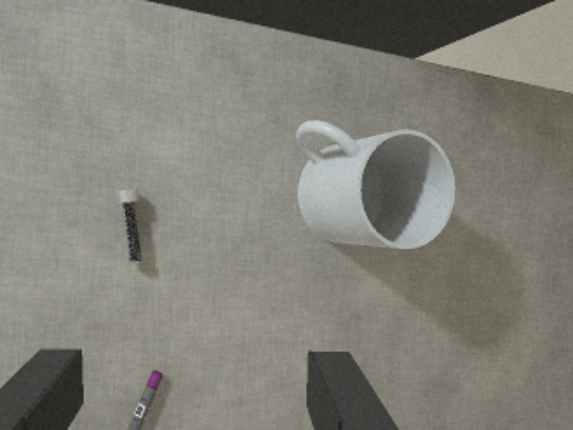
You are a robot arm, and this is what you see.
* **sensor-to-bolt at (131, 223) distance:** 0.36 m.
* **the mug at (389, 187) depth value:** 0.46 m.
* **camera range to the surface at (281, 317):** 0.43 m.
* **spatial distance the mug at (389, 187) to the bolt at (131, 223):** 0.22 m.
